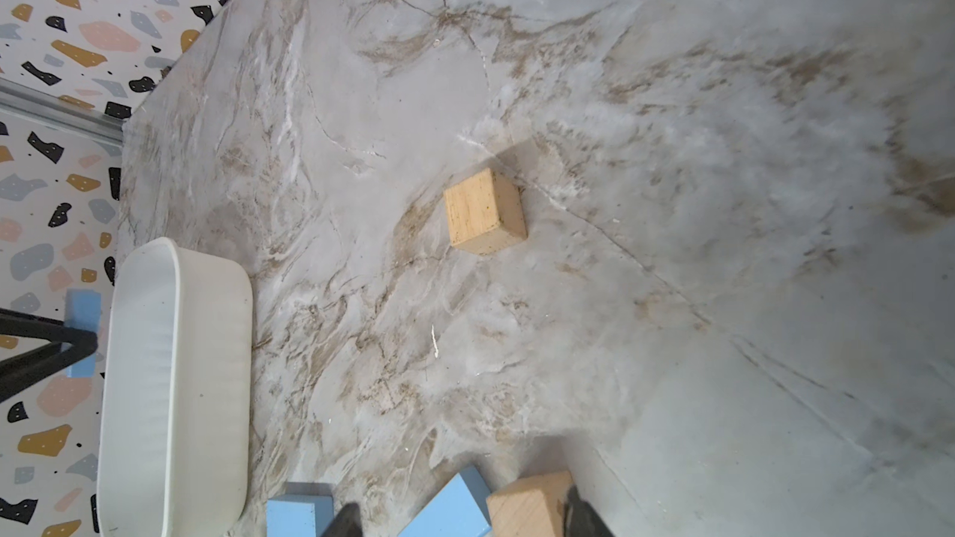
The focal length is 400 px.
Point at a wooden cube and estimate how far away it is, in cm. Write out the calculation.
Pixel: (484, 208)
Edge pixels: (448, 219), (520, 204)
Size in pixels = √((520 − 448)² + (219 − 204)²) = 74 px
Actual size ≈ 3.8 cm
Distance from the camera = focal length × actual size ÷ size in pixels = 400 × 3.8 ÷ 74 = 20.5 cm
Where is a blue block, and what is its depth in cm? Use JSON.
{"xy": [440, 534], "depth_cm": 21.1}
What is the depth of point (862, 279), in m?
0.138
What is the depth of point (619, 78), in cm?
19.3
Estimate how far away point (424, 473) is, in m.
0.239
